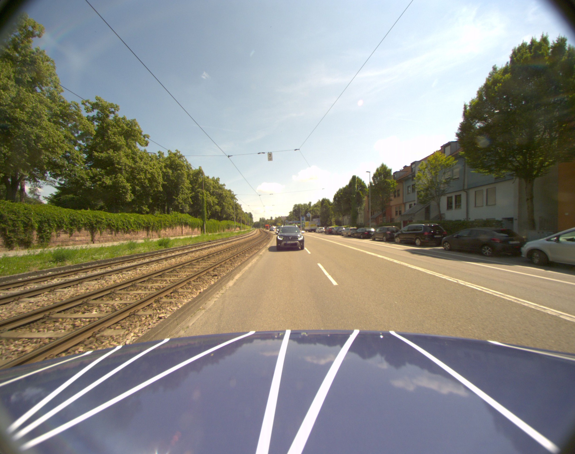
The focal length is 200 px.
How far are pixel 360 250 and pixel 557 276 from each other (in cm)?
759

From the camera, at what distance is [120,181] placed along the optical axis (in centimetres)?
2073

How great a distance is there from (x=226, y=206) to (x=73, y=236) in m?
42.6

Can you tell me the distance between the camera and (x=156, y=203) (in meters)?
35.6

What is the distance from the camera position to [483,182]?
18124 millimetres

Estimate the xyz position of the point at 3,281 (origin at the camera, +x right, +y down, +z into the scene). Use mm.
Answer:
(-8179, 1503, 5798)

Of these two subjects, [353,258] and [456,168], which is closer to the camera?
[353,258]

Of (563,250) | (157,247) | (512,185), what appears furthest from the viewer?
(512,185)

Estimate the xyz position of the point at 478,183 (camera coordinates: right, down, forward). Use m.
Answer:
(17.50, -4.22, 18.59)

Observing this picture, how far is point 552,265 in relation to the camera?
25.9 feet

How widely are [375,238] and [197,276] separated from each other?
828 inches

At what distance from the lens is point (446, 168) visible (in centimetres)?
1976

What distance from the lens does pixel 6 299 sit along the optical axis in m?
4.96

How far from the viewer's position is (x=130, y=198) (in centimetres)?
2207

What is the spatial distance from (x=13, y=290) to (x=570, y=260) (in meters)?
17.5

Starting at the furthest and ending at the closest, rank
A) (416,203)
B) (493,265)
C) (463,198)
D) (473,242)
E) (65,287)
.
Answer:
(416,203) → (463,198) → (473,242) → (493,265) → (65,287)

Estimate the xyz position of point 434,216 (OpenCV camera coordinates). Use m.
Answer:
(17.41, -1.54, 24.05)

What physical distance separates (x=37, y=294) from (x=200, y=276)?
13.1 feet

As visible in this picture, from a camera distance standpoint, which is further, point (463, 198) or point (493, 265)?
point (463, 198)

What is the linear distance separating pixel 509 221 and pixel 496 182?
3.45 meters

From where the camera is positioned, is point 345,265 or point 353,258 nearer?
point 345,265

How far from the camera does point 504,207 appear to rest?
16620 millimetres

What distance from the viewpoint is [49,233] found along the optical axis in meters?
13.4
